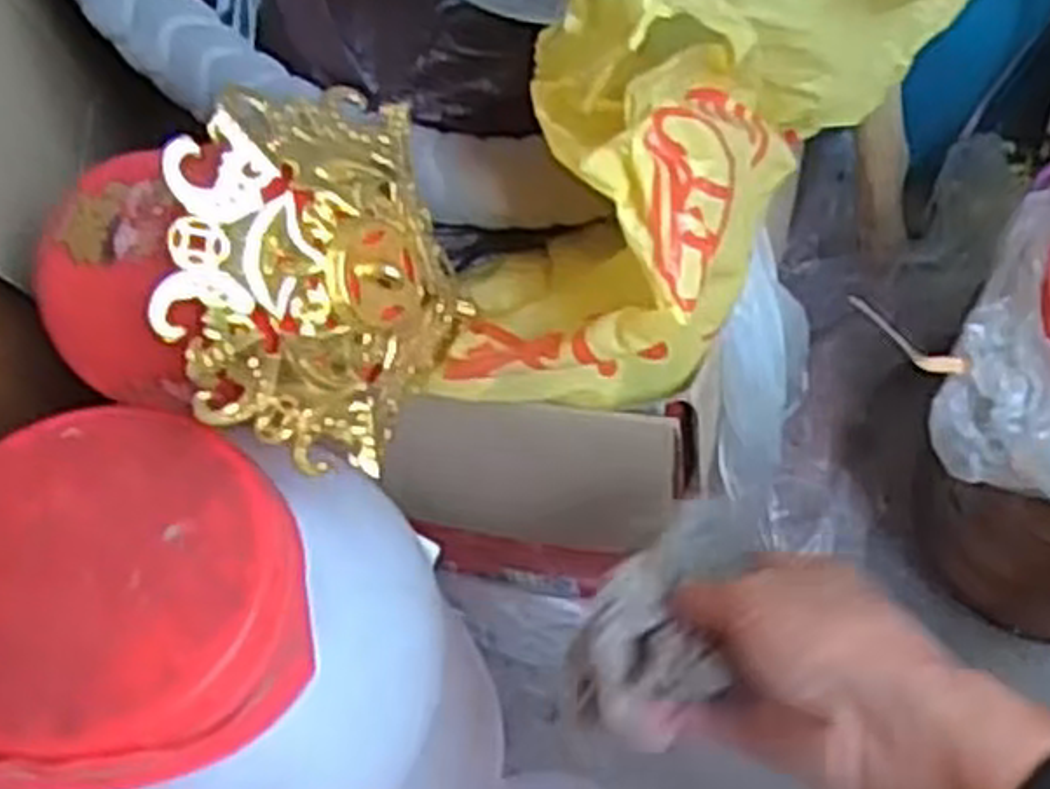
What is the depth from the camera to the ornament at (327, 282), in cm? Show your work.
Edges: (317, 94), (317, 471)
Actual size across the view ≈ 13.2 cm
Size in the image = 471 − 94 = 377 px
Focal length ≈ 1270 px
Depth = focal length × actual size / size in the image = 1270 × 13.2 / 377 = 44.5 cm
